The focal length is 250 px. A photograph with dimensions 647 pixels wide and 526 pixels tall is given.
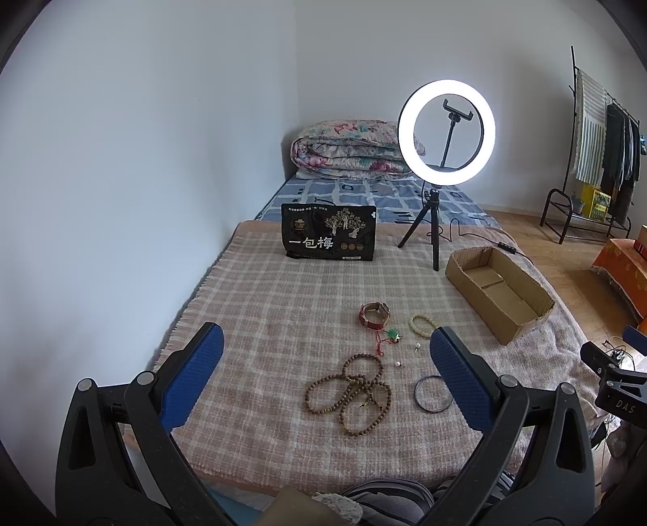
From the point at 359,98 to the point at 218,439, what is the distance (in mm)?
1889

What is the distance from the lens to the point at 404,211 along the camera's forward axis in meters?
0.97

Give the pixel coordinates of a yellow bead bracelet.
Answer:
[421, 325]

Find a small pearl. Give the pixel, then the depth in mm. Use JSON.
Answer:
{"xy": [398, 364], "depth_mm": 372}

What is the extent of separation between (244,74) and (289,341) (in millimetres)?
868

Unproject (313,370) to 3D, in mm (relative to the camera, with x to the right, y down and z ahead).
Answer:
(-18, 189, 379)

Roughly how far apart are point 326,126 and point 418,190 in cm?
60.0

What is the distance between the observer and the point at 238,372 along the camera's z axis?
1.207 feet

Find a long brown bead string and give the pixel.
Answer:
[350,395]

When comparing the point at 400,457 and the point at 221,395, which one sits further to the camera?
the point at 221,395

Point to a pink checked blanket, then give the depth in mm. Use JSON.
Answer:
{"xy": [263, 324], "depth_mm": 463}

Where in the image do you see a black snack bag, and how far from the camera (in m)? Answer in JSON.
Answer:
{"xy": [328, 233], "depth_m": 0.621}

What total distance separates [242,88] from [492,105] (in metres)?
1.83

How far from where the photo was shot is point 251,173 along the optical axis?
88.2cm

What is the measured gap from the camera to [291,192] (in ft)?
3.88

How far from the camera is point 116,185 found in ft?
0.95

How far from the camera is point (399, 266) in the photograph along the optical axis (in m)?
0.61

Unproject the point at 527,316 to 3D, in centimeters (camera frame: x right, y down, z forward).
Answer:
(45.8, 13.7, 41.2)

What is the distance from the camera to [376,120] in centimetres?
129.9

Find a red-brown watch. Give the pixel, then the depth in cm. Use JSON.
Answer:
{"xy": [374, 314], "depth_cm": 47.9}

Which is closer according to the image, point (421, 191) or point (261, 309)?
point (261, 309)

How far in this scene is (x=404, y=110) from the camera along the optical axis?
423mm

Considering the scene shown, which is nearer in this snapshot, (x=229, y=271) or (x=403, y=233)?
(x=229, y=271)
